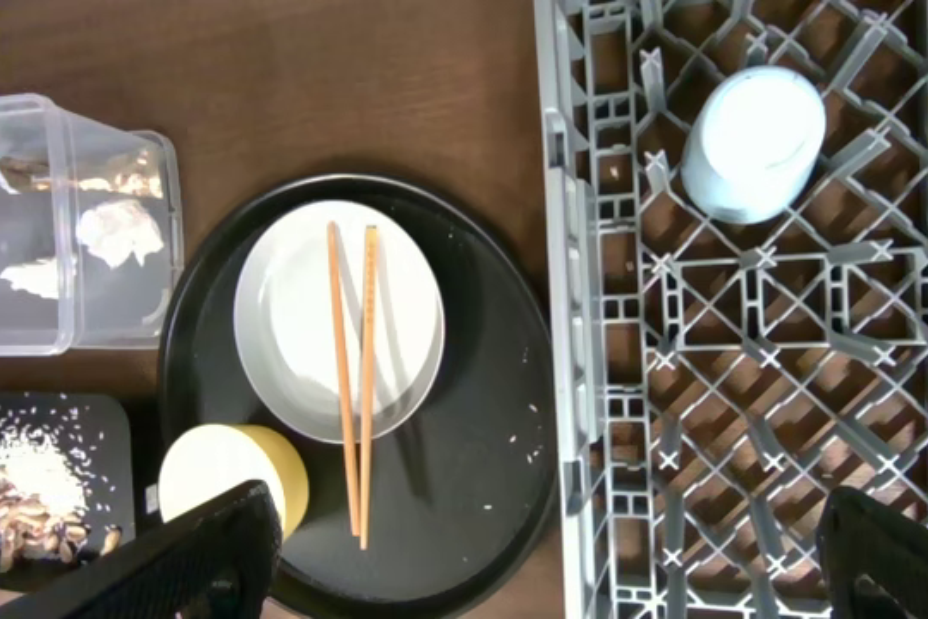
With pixel columns counted from the left edge, is the centre column minus the light blue cup's column negative or positive?
(A) negative
(B) positive
(A)
Which edge of the image, right or left, is the gripper closer to than the light blue cup is?
(A) left
(B) right
(A)
